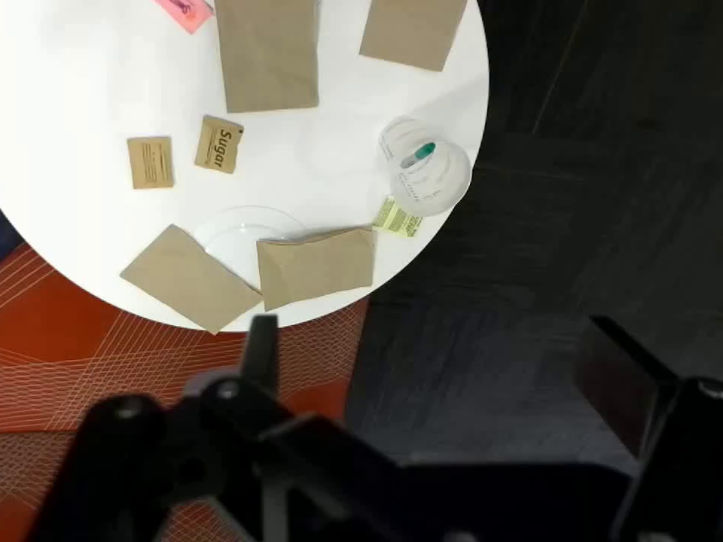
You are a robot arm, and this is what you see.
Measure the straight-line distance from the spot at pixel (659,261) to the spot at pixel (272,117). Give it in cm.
174.0 centimeters.
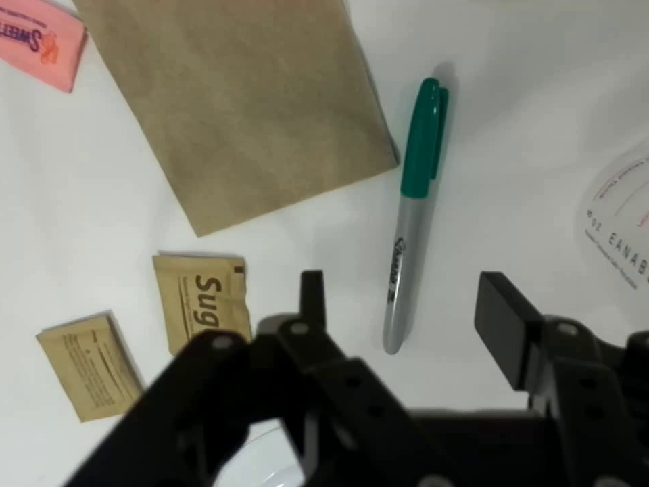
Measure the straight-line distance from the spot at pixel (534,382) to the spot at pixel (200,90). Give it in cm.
17.9 centimeters.
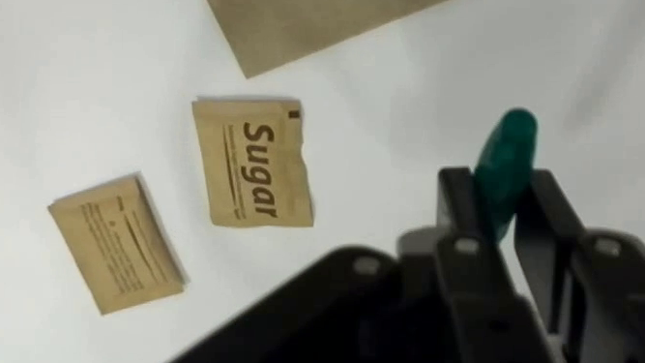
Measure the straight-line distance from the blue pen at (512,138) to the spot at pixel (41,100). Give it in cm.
24.1 centimeters.
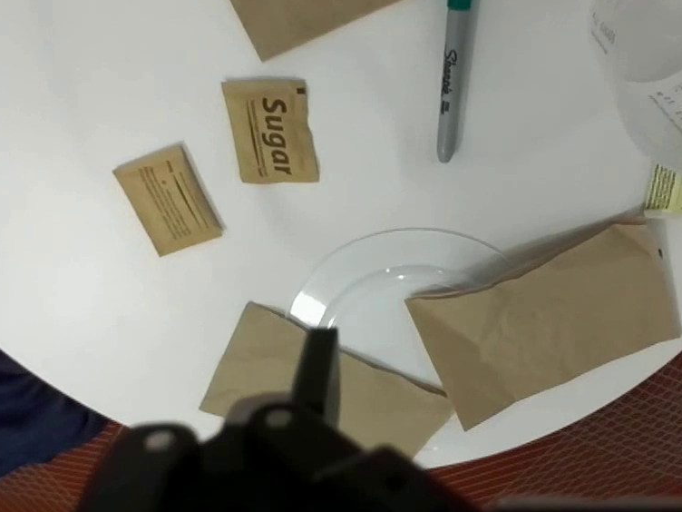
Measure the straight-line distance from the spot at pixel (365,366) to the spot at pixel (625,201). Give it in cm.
20.4 centimeters.
